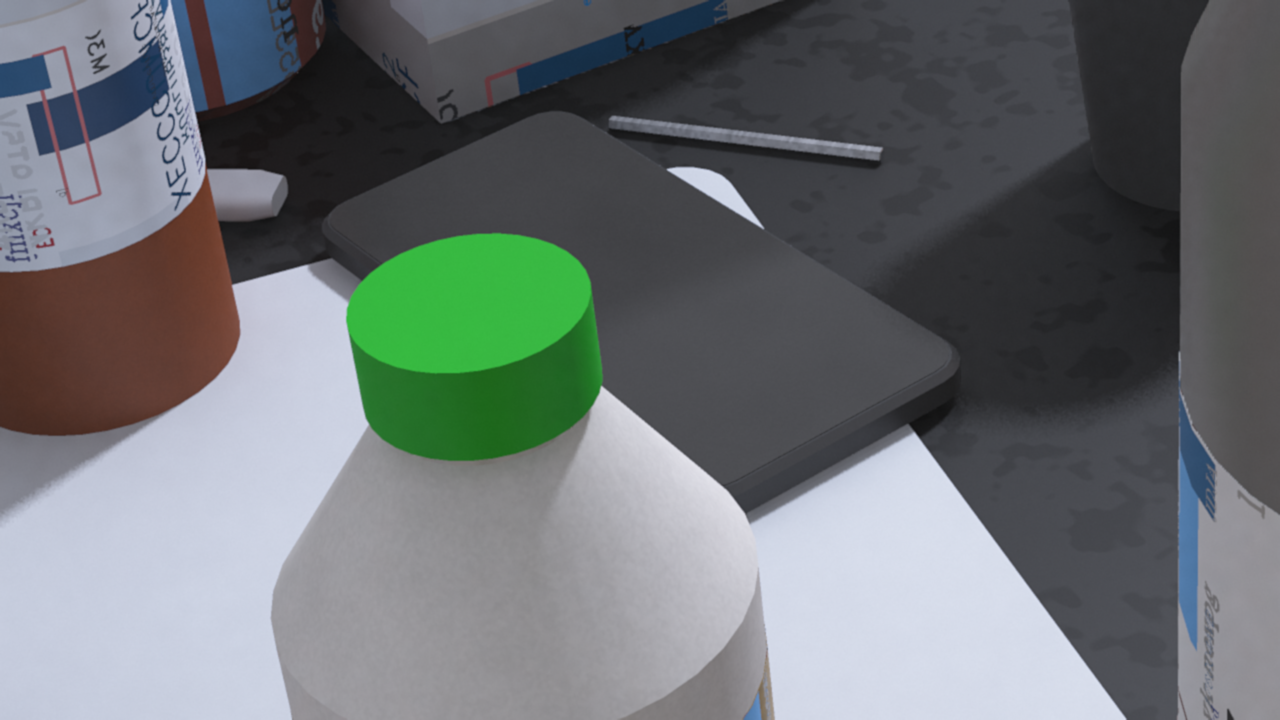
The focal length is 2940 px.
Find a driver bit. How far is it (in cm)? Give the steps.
Location: (746, 139)
Edges: (608, 123), (883, 156)
Apparent span = √((883 − 608)² + (156 − 123)²) = 277 px
Actual span ≈ 6.5 cm
Distance = focal length × actual span / apparent span = 2940 × 6.5 / 277 = 69.0 cm
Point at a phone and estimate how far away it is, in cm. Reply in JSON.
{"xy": [677, 301], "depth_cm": 59.4}
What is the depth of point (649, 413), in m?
0.56
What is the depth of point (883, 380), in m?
0.56
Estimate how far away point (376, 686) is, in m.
0.36
